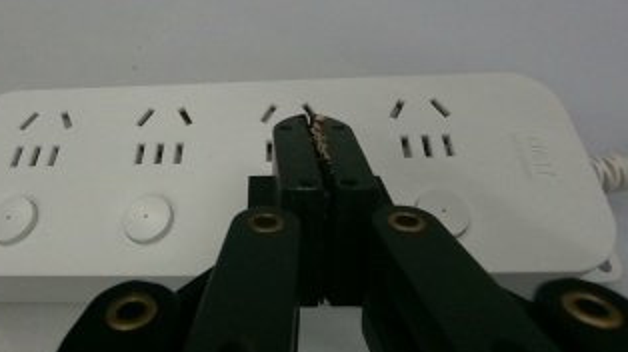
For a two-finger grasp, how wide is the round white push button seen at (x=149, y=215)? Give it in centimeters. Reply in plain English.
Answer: The real-world width of the round white push button seen at (x=149, y=215) is close to 1.4 cm.
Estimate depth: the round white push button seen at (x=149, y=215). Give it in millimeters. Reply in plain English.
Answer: The camera sees the round white push button seen at (x=149, y=215) at a depth of 125 mm.
